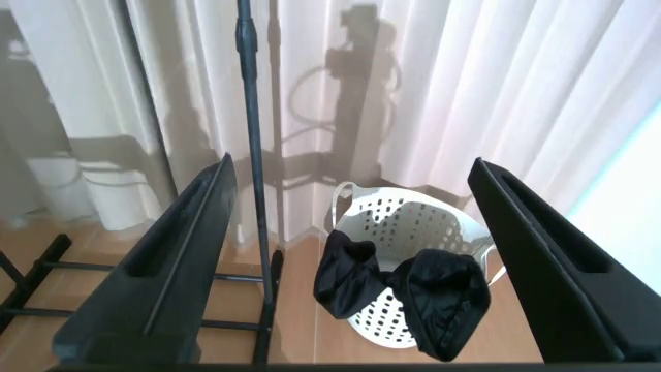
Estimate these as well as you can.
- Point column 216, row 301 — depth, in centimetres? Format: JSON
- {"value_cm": 104.7}
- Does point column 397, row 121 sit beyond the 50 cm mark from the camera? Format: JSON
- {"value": true}
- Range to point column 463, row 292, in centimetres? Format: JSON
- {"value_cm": 72.9}
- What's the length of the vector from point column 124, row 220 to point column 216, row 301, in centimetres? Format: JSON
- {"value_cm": 47.4}
